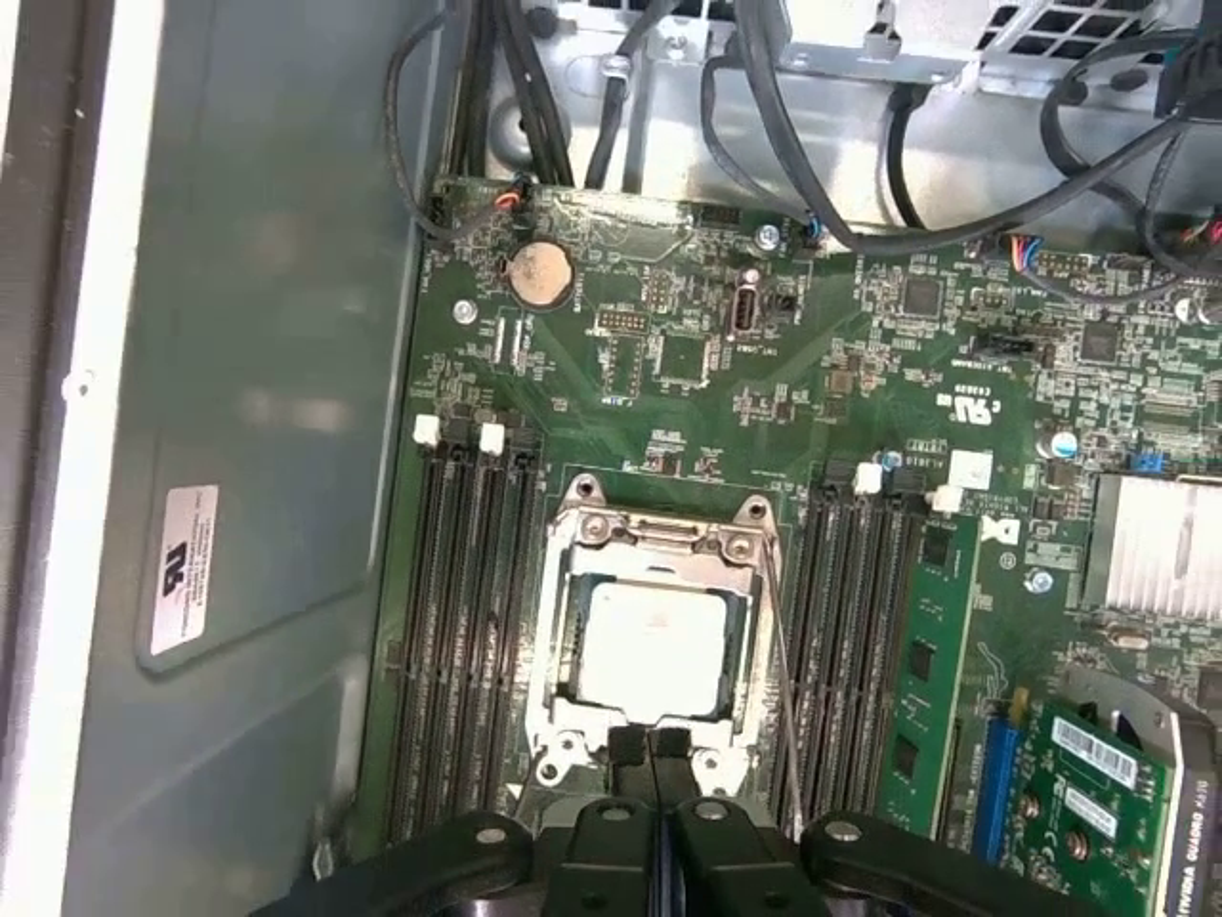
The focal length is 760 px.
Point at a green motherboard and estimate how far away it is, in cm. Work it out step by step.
Pixel: (927, 411)
Endpoints: (788, 222), (788, 810)
Span in the image = 810 - 222 = 588 px
Actual span ≈ 19.0 cm
Distance = focal length · actual span / span in the image = 760 · 19.0 / 588 = 24.6 cm
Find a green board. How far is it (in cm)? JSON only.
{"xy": [863, 362], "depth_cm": 24.3}
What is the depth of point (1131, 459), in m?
0.238
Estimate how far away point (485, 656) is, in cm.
24.7
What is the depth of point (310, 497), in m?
0.192
